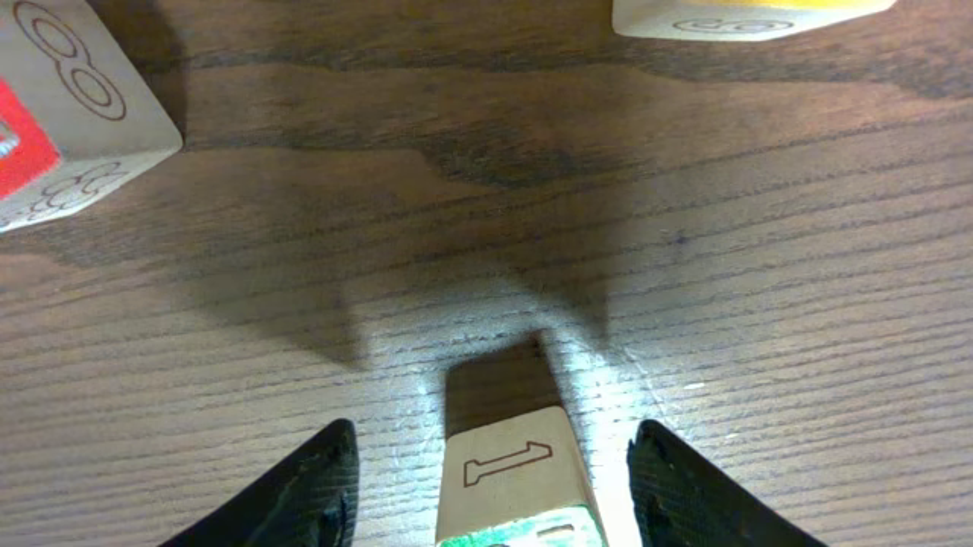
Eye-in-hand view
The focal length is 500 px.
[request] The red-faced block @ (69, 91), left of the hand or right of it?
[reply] left
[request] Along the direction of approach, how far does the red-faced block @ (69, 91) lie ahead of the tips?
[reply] approximately 6 mm
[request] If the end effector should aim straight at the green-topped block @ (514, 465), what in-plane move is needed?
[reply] right: 6 mm, then down: 6 mm
